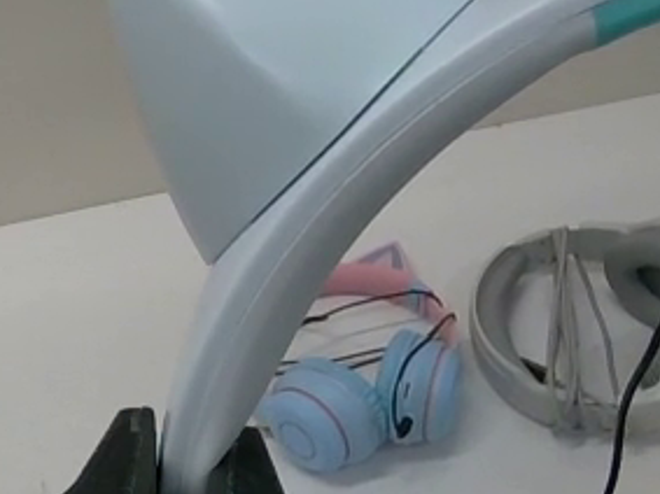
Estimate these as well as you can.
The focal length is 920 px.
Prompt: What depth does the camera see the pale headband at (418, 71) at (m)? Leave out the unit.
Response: 0.11

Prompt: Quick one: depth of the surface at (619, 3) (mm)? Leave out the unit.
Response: 107

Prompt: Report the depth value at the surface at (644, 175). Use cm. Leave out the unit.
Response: 91

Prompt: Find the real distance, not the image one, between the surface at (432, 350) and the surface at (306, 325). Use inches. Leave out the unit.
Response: 6

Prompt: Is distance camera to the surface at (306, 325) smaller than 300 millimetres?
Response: no

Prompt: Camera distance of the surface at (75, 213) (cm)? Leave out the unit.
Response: 88

